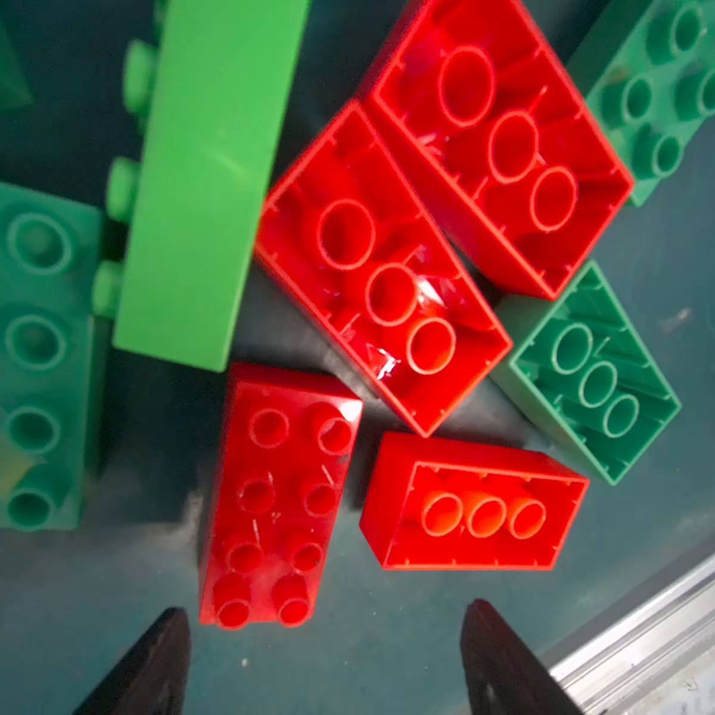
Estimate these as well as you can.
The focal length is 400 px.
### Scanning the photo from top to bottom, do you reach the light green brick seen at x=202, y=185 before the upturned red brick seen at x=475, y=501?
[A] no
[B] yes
B

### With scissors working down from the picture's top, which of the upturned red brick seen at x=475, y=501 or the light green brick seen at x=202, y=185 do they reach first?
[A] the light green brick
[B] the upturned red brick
A

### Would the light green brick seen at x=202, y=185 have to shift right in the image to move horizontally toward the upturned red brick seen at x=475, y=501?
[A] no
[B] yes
B

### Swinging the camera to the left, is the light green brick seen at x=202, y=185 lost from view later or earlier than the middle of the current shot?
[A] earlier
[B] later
B

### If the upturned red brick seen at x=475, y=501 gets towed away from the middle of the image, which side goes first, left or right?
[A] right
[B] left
A

